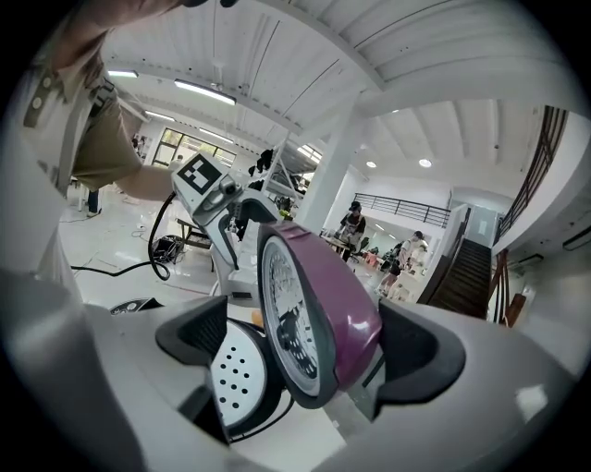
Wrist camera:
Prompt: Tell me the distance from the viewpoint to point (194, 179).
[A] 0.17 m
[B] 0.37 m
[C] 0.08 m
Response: A

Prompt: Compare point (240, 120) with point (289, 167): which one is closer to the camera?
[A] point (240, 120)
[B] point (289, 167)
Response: B

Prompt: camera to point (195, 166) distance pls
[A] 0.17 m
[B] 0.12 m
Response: A

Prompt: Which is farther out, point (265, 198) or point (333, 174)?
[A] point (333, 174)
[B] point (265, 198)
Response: A

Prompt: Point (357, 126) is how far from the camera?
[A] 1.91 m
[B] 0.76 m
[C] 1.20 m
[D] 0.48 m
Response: C

